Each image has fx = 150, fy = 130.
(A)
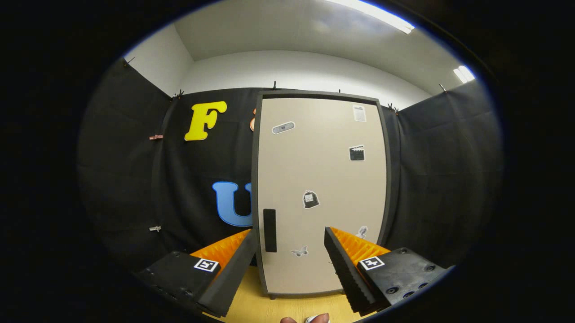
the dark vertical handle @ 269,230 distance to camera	33 cm
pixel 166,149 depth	72 cm
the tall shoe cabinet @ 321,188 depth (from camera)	34 cm
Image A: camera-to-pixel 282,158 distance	35 cm
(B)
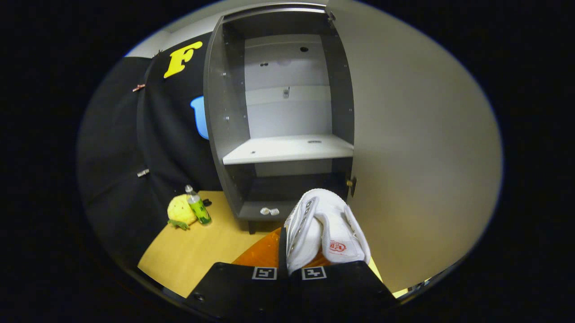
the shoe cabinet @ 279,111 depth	56 cm
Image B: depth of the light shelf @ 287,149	42 cm
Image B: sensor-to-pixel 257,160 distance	39 cm
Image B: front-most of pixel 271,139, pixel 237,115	pixel 237,115
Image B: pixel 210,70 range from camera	25 cm
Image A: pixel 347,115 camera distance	36 cm
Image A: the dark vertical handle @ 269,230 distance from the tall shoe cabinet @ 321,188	17 cm
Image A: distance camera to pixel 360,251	9 cm
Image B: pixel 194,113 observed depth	72 cm
